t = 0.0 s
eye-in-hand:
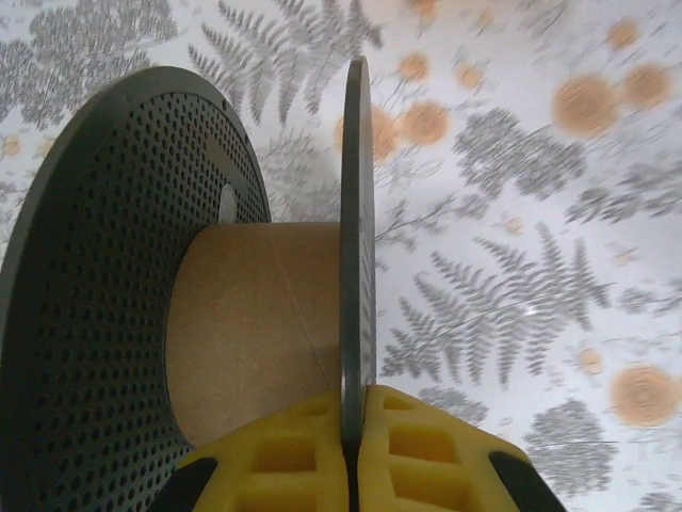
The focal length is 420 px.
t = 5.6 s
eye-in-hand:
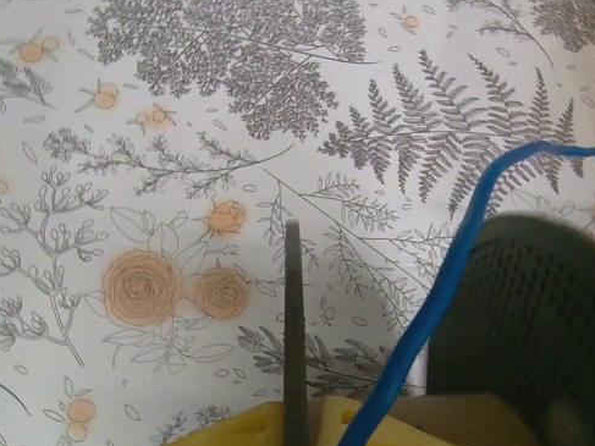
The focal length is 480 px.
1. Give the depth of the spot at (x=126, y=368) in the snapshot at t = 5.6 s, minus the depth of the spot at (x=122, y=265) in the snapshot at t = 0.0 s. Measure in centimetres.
12.3
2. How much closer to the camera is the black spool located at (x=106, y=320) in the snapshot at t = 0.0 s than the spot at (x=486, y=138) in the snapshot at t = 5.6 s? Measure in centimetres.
17.7
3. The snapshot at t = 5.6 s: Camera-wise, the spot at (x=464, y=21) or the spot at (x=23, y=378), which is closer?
spot at (x=23, y=378)
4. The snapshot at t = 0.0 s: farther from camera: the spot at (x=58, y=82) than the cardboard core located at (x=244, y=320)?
Yes.
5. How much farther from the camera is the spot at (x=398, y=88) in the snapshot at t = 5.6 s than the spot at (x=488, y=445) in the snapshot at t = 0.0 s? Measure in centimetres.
21.4
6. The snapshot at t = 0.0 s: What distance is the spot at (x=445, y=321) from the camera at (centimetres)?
27.8
